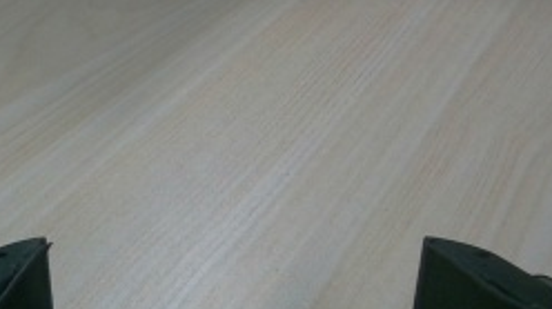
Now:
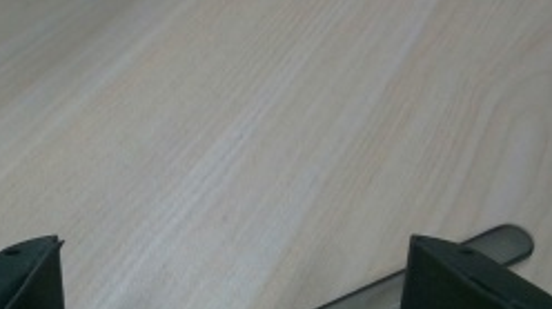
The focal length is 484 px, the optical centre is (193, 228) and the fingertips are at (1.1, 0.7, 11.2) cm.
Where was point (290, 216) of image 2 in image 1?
[331, 252]
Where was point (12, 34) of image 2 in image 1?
[77, 64]
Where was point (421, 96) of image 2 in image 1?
[460, 146]
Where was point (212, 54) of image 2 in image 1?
[263, 94]
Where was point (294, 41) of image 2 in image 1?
[341, 85]
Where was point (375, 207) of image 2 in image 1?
[412, 250]
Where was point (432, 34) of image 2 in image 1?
[473, 87]
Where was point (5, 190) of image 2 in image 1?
[67, 208]
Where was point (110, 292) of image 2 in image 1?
out of view
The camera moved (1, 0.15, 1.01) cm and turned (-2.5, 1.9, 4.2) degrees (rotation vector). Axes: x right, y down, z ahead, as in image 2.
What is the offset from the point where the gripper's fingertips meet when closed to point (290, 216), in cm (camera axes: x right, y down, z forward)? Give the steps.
Match in image 1: (331, 252)
Lens distortion: small
With the camera's turn undone = (331, 252) rotated by (2.5, -1.9, -4.2) degrees = (314, 221)
Disparity in x = 314 − 290 = 24 px
Pixels from centre = 314 − 193 = 121 px
Depth = (focal length × move right − pixels from centre × move ahead) ÷ disparity = (484 × 1 − 121 × 1.01) ÷ 24 = (484 − 122.21) ÷ 24 = 361.79 ÷ 24 = 15.1 cm
Right of the camera = (x − centre x) × depth ÷ focal length = (290 − 193) × 15.1 ÷ 484 = 3.0 cm
Down from the camera = (y − centre y) × depth ÷ focal length = (216 − 228) × 15.1 ÷ 484 = -0.4 cm
From the fingertips = (right, down, depth) − fingertips = (3.0, -0.4, 15.1) − (1.1, 0.7, 11.2) = (1.9, -1.1, 3.9) cm
Between the fingers? no
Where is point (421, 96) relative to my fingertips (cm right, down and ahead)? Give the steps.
Match in image 1: (460, 146)
Lens distortion: small, but the shift is too small to rely on once the turn is undone
Estimated depth ≈ 17.0 cm
Right of the camera = (x − centre x) × depth ÷ focal length = (421 − 193) × 17.0 ÷ 484 = 8.0 cm
Down from the camera = (y − centre y) × depth ÷ focal length = (96 − 228) × 17.0 ÷ 484 = -4.6 cm
From the fingertips = (right, down, depth) − fingertips = (8.0, -4.6, 17.0) − (1.1, 0.7, 11.2) = (6.9, -5.3, 5.8) cm
Between the fingers? no
